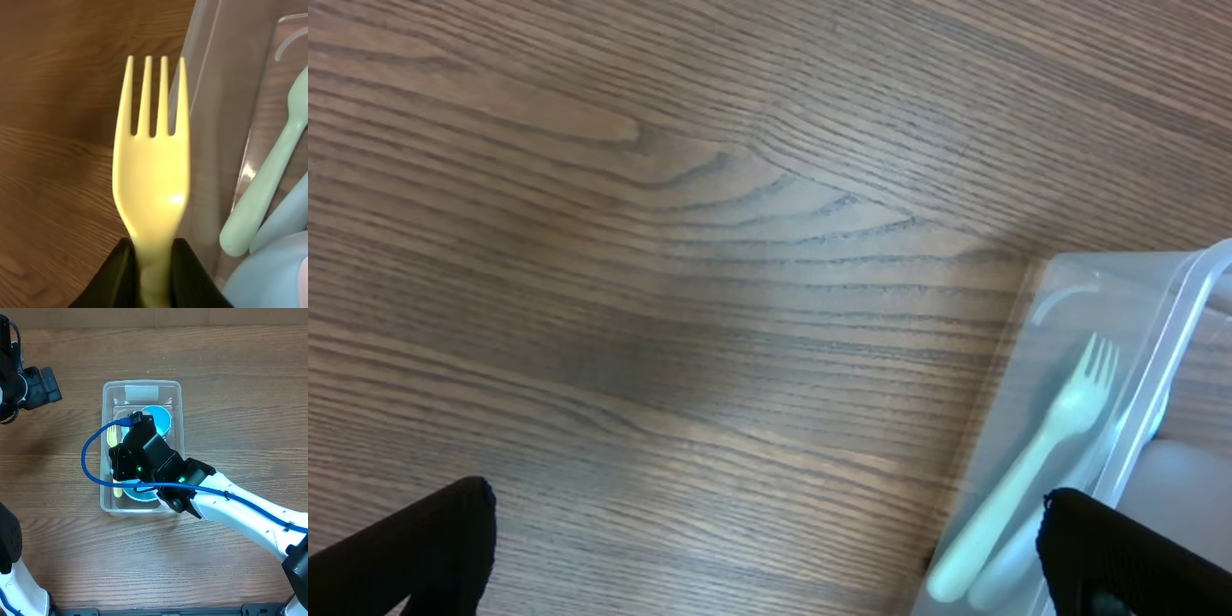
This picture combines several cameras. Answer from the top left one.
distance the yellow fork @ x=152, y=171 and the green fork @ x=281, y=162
13.2 centimeters
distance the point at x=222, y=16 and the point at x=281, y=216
13.0 centimeters
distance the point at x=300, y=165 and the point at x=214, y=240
8.2 centimeters
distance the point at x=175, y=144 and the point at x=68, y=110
28.1 centimeters
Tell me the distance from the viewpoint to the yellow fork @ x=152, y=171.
9.4 centimeters
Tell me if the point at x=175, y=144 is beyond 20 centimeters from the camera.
no
